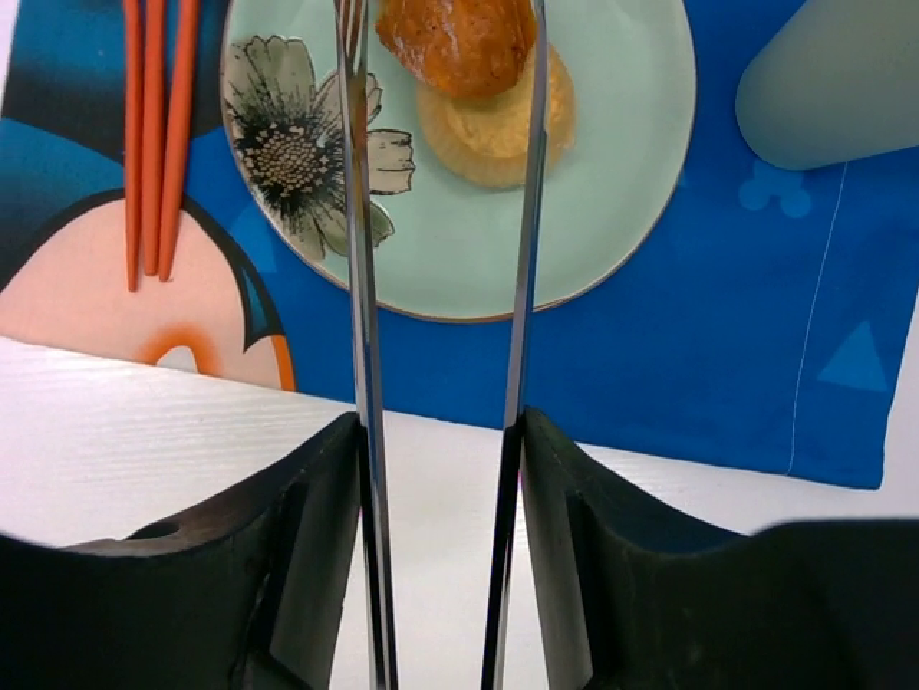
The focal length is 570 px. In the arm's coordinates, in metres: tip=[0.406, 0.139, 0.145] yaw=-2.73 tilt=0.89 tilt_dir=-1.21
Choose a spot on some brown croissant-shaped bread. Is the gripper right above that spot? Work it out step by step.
Brown croissant-shaped bread: pixel (461, 46)
Where the gripper would land: (438, 394)
Error right in the picture ~ 0.009 m
Error up in the picture ~ 0.124 m
Picture right, in the arm's axes = (cos(yaw), sin(yaw)) = (cos(-2.73), sin(-2.73)) = (-0.916, -0.400)
Picture up, in the arm's axes = (-sin(yaw), cos(yaw)) = (0.400, -0.916)
Move = error right * picture right + error up * picture up = 0.009 * (-0.916, -0.400) + 0.124 * (0.400, -0.916) = (0.041, -0.117) m
Target = tip + move = (0.406, 0.139) + (0.041, -0.117) = (0.447, 0.022) m
Length of the move = sqrt(0.041**2 + (-0.117)**2) = 0.124 m
Lined up (within 0.02 m)? 0.124 >= 0.02, so no
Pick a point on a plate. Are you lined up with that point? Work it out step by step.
Plate: pixel (448, 233)
Where the gripper would land: (438, 394)
Error right in the picture ~ 0.005 m
Error up in the picture ~ 0.072 m
Picture right, in the arm's axes = (cos(yaw), sin(yaw)) = (cos(-2.73), sin(-2.73)) = (-0.916, -0.400)
Picture up, in the arm's axes = (-sin(yaw), cos(yaw)) = (0.400, -0.916)
Move = error right * picture right + error up * picture up = 0.005 * (-0.916, -0.400) + 0.072 * (0.400, -0.916) = (0.024, -0.068) m
Target = tip + move = (0.406, 0.139) + (0.024, -0.068) = (0.430, 0.071) m
Length of the move = sqrt(0.024**2 + (-0.068)**2) = 0.072 m
Lined up (within 0.02 m)? 0.072 >= 0.02, so no
